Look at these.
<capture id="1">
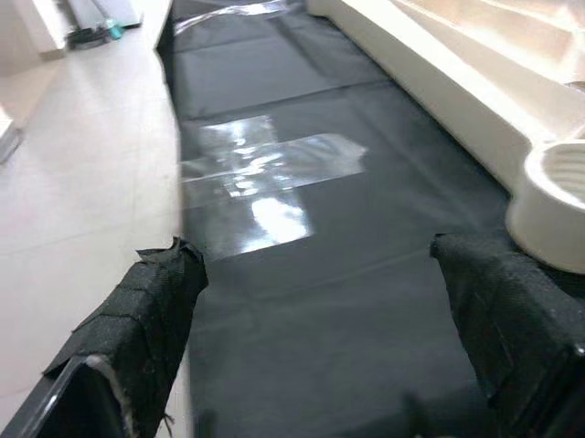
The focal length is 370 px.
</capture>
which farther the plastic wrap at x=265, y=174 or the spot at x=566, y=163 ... The plastic wrap at x=265, y=174.
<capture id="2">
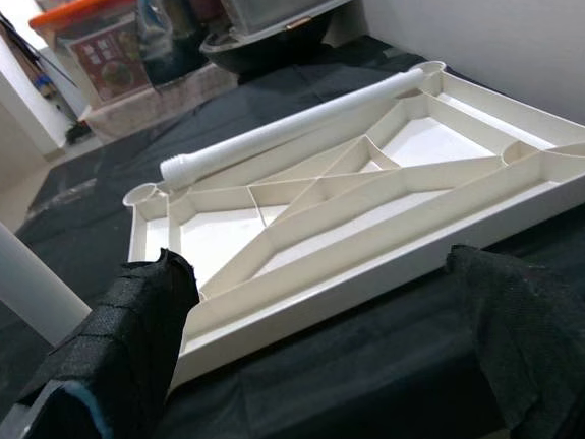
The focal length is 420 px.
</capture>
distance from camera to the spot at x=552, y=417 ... 6.7 cm.
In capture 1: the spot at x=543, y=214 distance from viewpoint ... 16.3 cm.
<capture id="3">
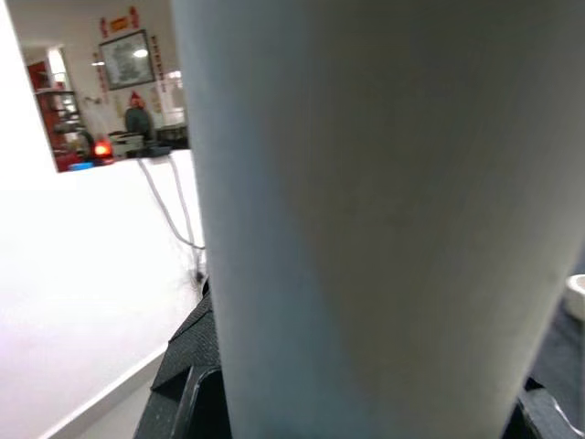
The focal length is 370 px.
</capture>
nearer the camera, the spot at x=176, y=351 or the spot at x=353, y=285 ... The spot at x=353, y=285.
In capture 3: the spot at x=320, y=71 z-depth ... 4.1 cm.
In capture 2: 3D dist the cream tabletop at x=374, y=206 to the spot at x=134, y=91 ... 107.7 cm.
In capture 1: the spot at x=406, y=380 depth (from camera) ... 13.7 cm.
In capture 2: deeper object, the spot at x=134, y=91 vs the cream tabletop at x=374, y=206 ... The spot at x=134, y=91.
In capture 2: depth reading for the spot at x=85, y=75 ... 122.8 cm.
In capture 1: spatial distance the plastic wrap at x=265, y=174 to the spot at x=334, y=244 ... 7.5 cm.
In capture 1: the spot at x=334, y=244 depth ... 19.0 cm.
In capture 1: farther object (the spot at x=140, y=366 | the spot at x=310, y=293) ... The spot at x=310, y=293.
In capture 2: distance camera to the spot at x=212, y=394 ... 34.0 cm.
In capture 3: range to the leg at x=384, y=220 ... 4.5 cm.
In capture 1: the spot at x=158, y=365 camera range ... 7.4 cm.
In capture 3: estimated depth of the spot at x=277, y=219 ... 4.8 cm.
